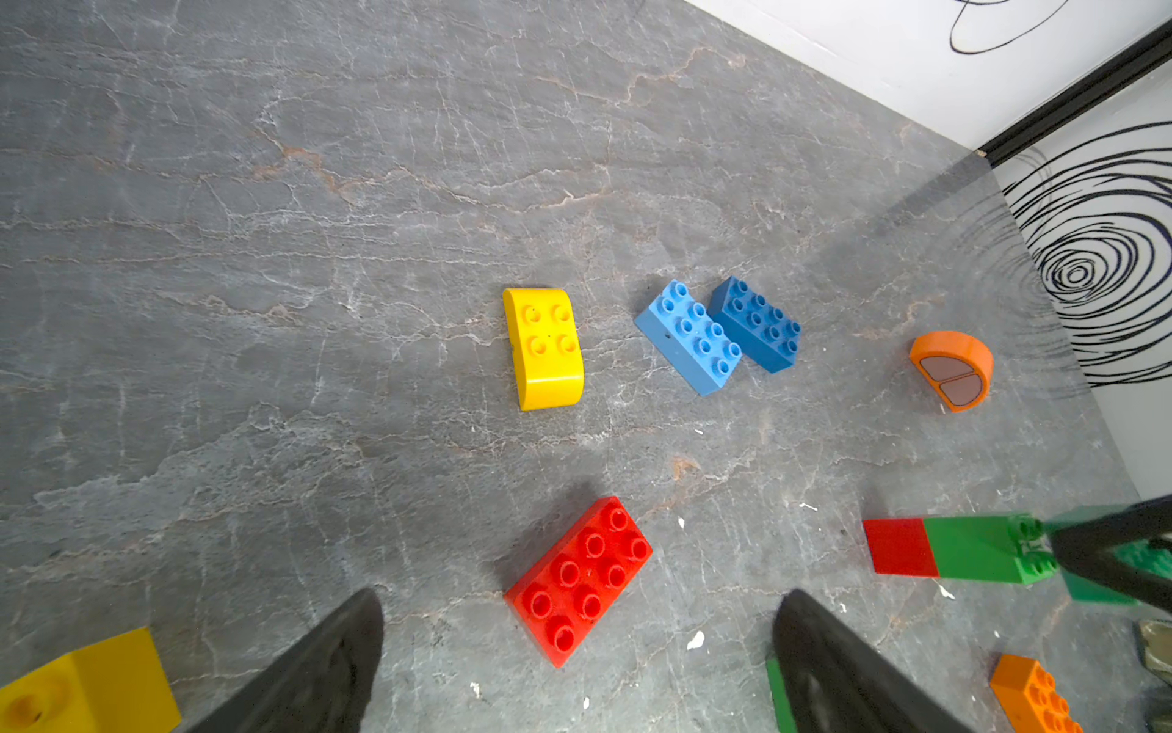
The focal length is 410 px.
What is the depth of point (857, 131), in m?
0.470
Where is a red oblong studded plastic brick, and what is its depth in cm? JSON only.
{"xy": [575, 581], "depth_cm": 17.4}
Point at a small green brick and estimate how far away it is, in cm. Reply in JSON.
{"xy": [986, 545], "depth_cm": 21.7}
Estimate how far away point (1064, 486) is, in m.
0.411
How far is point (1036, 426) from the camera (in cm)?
42.6
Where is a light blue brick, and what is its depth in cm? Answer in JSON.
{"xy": [690, 339], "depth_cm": 24.8}
